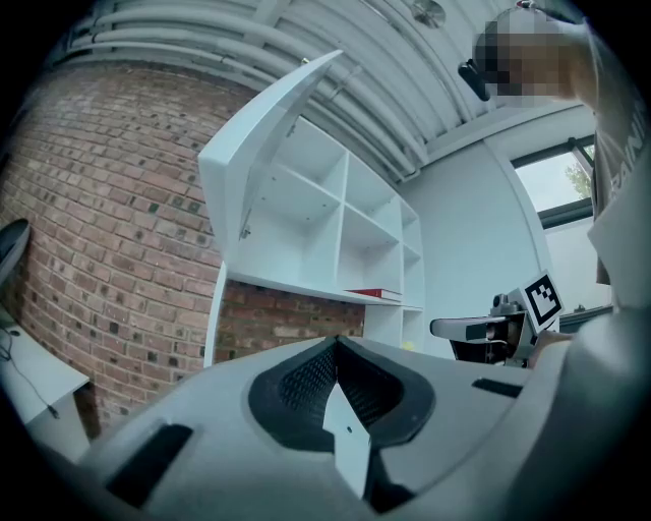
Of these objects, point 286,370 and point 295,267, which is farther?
point 295,267

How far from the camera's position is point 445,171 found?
117.5cm

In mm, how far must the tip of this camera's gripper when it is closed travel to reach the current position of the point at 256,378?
68

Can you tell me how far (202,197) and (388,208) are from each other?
3.130 ft

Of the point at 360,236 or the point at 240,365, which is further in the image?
the point at 360,236

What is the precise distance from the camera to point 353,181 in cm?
77.9

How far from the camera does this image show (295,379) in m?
0.063

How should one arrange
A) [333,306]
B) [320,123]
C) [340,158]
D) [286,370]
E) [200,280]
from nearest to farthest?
[286,370] → [200,280] → [340,158] → [333,306] → [320,123]

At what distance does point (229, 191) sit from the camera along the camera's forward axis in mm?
71

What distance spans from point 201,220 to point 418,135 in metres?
1.973

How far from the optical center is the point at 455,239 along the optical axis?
1.019 meters

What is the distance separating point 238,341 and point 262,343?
9.9 cm

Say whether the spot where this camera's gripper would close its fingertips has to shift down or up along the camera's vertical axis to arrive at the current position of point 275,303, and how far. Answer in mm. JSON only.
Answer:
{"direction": "down", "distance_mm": 131}

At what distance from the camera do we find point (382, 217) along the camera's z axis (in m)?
0.887

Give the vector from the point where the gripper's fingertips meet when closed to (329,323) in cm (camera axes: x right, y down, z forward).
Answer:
(-1.0, 27.1, 65.3)

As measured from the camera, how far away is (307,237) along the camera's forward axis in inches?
26.30

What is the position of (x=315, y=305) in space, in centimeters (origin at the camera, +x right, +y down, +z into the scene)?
(-6.7, 22.2, 73.5)

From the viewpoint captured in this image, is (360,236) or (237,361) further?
(360,236)

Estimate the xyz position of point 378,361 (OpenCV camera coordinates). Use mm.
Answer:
(26, 53, 70)

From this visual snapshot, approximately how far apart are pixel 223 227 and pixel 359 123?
4.427 ft

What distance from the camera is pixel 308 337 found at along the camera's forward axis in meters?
0.683

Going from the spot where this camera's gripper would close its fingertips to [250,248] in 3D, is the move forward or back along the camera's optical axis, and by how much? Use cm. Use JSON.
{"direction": "forward", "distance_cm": 42.3}

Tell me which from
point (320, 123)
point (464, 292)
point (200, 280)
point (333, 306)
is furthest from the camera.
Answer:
point (320, 123)

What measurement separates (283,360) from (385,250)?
0.808 meters

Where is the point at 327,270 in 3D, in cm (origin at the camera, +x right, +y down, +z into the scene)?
(-0.8, 3.0, 48.6)

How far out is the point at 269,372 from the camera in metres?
0.059

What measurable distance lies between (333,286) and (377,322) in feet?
1.458
